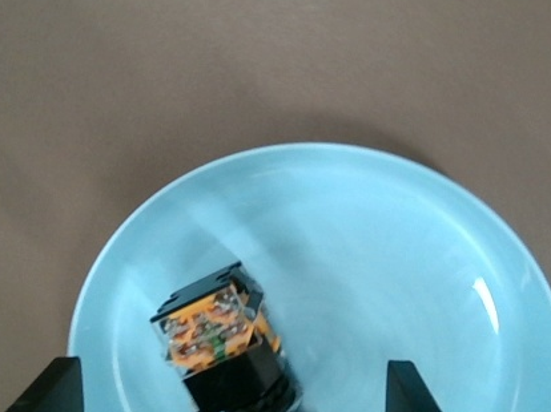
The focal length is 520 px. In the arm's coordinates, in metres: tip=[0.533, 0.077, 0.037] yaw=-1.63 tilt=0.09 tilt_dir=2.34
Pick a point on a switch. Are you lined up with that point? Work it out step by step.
Switch: at (224, 354)
Going straight down, the gripper lands at: (240, 360)
Gap right in the picture ≈ -0.006 m
Gap up in the picture ≈ 0.002 m
Picture right, in the arm's axes = (cos(yaw), sin(yaw)) = (cos(-1.63), sin(-1.63)) = (-0.059, -0.998)
Picture up, in the arm's axes = (-sin(yaw), cos(yaw)) = (0.998, -0.059)
Move = gap right × picture right + gap up × picture up = -0.006 × (-0.059, -0.998) + 0.002 × (0.998, -0.059) = (0.002, 0.006) m
New position = tip + move = (0.533, 0.077) + (0.002, 0.006) = (0.535, 0.083) m
Length of the move = √(0.002² + 0.006²) = 0.006 m
Lined up (within 0.02 m)? 0.006 < 0.02, so yes
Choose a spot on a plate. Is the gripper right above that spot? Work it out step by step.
Plate: at (395, 254)
Going straight down, the gripper lands at: (240, 360)
Gap right in the picture ≈ 0.058 m
Gap up in the picture ≈ 0.032 m
Picture right, in the arm's axes = (cos(yaw), sin(yaw)) = (cos(-1.63), sin(-1.63)) = (-0.059, -0.998)
Picture up, in the arm's axes = (-sin(yaw), cos(yaw)) = (0.998, -0.059)
Move = gap right × picture right + gap up × picture up = 0.058 × (-0.059, -0.998) + 0.032 × (0.998, -0.059) = (0.029, -0.060) m
New position = tip + move = (0.533, 0.077) + (0.029, -0.060) = (0.562, 0.017) m
Length of the move = √(0.029² + (-0.060)²) = 0.067 m
Lined up (within 0.02 m)? 0.067 ≥ 0.02, so no
